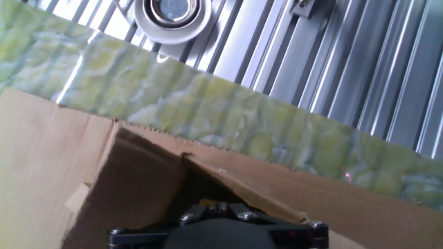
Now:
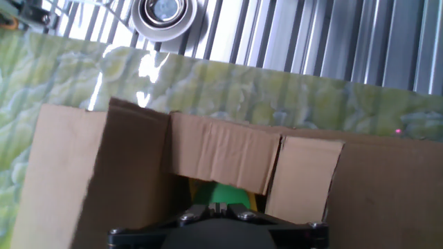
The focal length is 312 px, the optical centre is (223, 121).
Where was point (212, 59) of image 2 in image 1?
[216, 74]
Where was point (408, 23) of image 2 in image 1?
[424, 80]
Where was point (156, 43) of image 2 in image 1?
[155, 43]
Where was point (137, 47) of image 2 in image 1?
[132, 42]
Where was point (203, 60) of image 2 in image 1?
[205, 73]
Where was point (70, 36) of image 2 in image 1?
[55, 12]
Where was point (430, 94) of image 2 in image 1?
[432, 158]
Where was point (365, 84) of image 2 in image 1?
[371, 135]
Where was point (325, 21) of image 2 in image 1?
[342, 60]
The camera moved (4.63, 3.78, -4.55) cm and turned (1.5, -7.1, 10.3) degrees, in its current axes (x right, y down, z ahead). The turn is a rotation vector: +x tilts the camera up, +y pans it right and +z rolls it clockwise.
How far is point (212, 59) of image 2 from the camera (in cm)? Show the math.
Match in image 1: (216, 74)
Lens distortion: small
Corrected for the turn = (216, 74) rotated by (-1.5, 7.1, -10.3) degrees = (247, 81)
Disparity in x = 247 - 212 = 35 px
Pixels from centre = 247 - 223 = 24 px
Depth = (focal length * move right - pixels from centre * move ahead) / disparity = (312 * 4.63 - 24 * (-4.55)) / 35 = (1444.56 - (-109.2)) / 35 = 1553.76 / 35 = 44.4 cm
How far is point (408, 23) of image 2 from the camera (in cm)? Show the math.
Match in image 1: (424, 80)
Lens distortion: small
Corrected for the turn = (424, 80) rotated by (-1.5, 7.1, -10.3) degrees = (471, 43)
Disparity in x = 471 - 408 = 63 px
Pixels from centre = 471 - 223 = 248 px
Depth = (focal length * move right - pixels from centre * move ahead) / disparity = (312 * 4.63 - 248 * (-4.55)) / 63 = (1444.56 - (-1128.4)) / 63 = 2572.96 / 63 = 40.8 cm
